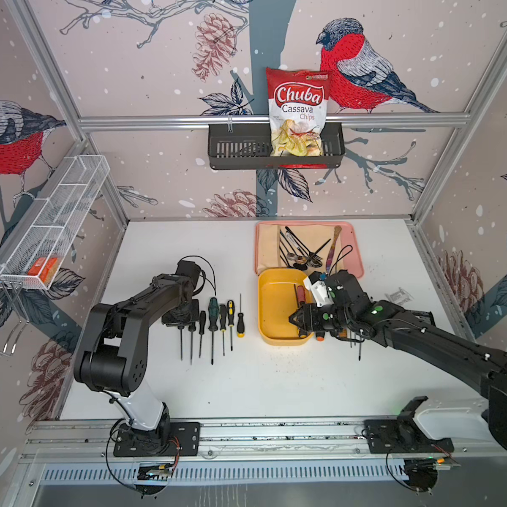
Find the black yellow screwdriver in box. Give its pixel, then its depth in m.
(223, 326), 0.929 m
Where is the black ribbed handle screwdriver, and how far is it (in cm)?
(201, 331), 92.4 cm
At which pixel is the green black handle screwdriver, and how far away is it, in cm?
(213, 328), 91.8 cm
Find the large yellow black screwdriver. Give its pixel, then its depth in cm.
(231, 321), 94.3 cm
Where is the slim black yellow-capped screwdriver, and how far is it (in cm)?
(241, 334), 90.6 cm
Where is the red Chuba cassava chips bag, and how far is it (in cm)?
(301, 134), 86.9 cm
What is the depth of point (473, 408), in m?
0.518
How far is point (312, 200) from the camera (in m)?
1.245
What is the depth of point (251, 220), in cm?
127.2
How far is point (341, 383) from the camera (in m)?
0.832
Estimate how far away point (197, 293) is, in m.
0.846
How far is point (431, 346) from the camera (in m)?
0.512
